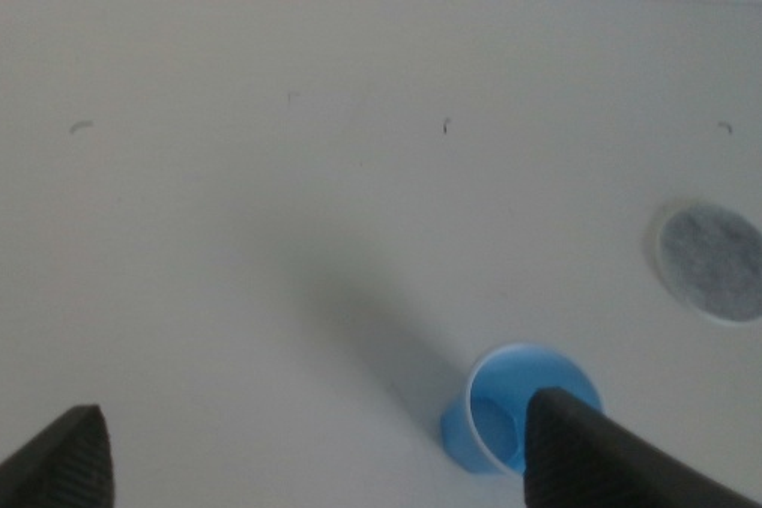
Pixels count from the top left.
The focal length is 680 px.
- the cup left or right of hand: Right.
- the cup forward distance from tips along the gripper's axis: 23.7 cm.
